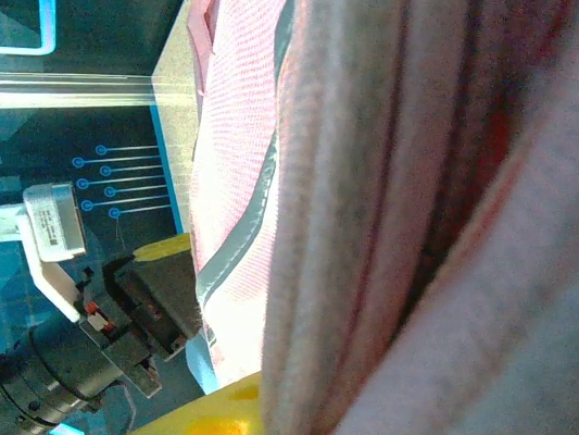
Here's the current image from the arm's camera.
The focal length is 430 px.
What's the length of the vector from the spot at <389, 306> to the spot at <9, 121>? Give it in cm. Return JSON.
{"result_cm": 77.9}
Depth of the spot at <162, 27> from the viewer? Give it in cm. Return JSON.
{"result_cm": 63.6}
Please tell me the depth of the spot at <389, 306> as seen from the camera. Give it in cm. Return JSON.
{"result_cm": 7.0}
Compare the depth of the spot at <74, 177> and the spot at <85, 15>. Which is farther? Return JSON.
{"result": "spot at <74, 177>"}
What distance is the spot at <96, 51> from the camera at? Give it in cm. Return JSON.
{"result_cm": 66.6}
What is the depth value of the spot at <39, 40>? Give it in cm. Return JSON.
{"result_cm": 61.3}
